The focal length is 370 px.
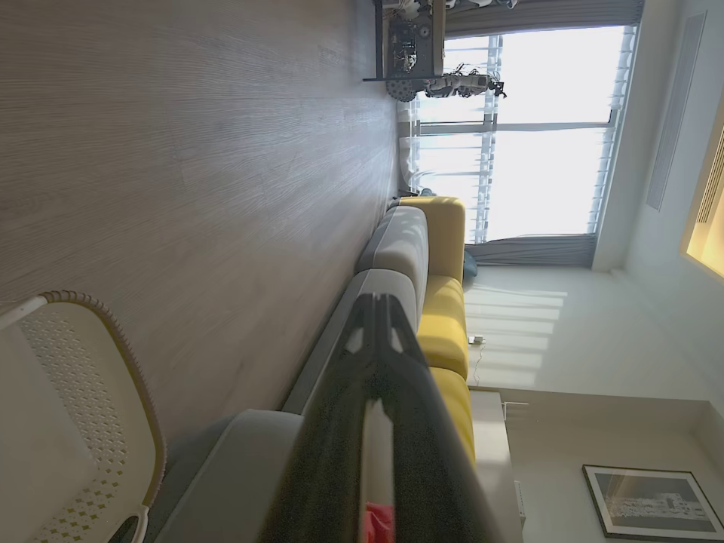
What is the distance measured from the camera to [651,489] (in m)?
2.045

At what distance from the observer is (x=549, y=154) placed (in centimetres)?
369.2

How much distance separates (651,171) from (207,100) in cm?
428.0

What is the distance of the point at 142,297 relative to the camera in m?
0.640

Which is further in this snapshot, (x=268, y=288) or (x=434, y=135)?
(x=434, y=135)

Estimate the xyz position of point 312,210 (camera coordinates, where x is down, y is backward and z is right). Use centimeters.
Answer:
(-23.6, -143.0, -19.2)

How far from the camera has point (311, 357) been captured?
132.4cm

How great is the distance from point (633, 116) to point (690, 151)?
2.174ft

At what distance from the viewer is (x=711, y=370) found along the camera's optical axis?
2539mm

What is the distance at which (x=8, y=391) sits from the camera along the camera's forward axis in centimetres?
39.0

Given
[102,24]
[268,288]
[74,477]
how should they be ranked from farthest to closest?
[268,288], [102,24], [74,477]

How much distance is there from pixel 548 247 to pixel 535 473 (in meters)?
2.594

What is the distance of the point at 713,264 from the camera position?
2827 mm

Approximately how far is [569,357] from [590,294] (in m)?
1.208

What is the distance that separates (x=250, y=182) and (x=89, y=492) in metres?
0.713

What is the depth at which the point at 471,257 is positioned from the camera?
13.019 ft

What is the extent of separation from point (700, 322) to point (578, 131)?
2101mm

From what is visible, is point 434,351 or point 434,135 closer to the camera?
point 434,351

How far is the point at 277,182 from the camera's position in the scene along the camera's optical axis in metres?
1.120

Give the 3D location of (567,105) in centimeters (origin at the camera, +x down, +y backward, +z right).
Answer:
(-167.6, -347.6, 206.0)

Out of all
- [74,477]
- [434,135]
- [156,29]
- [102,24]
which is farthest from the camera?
[434,135]

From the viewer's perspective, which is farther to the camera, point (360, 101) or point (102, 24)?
point (360, 101)

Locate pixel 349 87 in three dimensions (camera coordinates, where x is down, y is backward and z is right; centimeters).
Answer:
(-95.3, -187.3, -6.7)
